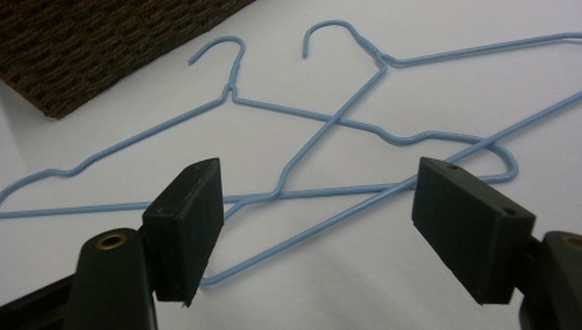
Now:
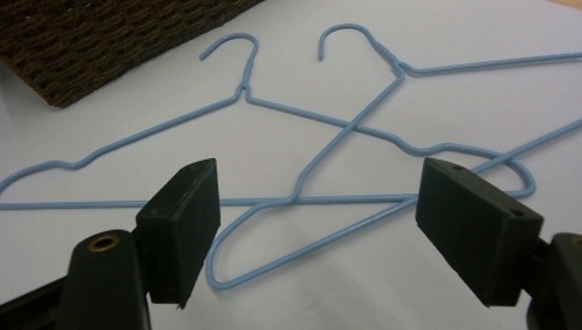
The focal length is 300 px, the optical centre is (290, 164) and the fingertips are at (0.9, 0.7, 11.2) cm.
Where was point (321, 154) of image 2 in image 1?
[304, 148]
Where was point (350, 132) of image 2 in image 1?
[333, 126]
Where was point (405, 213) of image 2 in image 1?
[387, 203]
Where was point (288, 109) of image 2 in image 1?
[273, 107]
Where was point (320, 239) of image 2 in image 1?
[303, 232]
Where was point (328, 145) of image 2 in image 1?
[311, 139]
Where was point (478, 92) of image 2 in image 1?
[461, 79]
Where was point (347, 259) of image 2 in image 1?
[332, 249]
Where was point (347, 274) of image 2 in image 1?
[331, 264]
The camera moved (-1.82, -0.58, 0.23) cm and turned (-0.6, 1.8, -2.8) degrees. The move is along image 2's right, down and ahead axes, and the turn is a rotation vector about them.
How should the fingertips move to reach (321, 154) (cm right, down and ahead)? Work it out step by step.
In image 1: (304, 148)
Lens distortion: small
Without the rotation = (304, 148) rotated by (0.6, -1.8, 2.8) degrees = (295, 145)
Parallax in x = 295 - 321 = -26 px
Pixels from centre = 295 - 290 = 5 px
Depth = (focal length * move right - pixels from centre * move ahead) / parallax = (300 * (-1.82) - 5 * 0.23) / (-26) = (-546 - 1.15) / (-26) = -547.15 / (-26) = 21.0 cm
Right of the camera = (x - centre x) * depth / focal length = (321 - 290) * 21.0 / 300 = 2.2 cm
Down from the camera = (y - centre y) * depth / focal length = (154 - 164) * 21.0 / 300 = -0.7 cm
Offset = (right, down, depth) - fingertips = (2.2, -0.7, 21.0) - (0.9, 0.7, 11.2) = (1.3, -1.4, 9.8) cm
Between the fingers? no
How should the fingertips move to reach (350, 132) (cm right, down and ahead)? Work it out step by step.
In image 1: (333, 126)
Lens distortion: small
Without the rotation = (333, 126) rotated by (0.6, -1.8, 2.8) degrees = (325, 125)
Parallax in x = 325 - 350 = -25 px
Pixels from centre = 325 - 290 = 35 px
Depth = (focal length * move right - pixels from centre * move ahead) / parallax = (300 * (-1.82) - 35 * 0.23) / (-25) = (-546 - 8.05) / (-25) = -554.05 / (-25) = 22.2 cm
Right of the camera = (x - centre x) * depth / focal length = (350 - 290) * 22.2 / 300 = 4.4 cm
Down from the camera = (y - centre y) * depth / focal length = (132 - 164) * 22.2 / 300 = -2.4 cm
Offset = (right, down, depth) - fingertips = (4.4, -2.4, 22.2) - (0.9, 0.7, 11.2) = (3.5, -3.1, 11.0) cm
Between the fingers? no
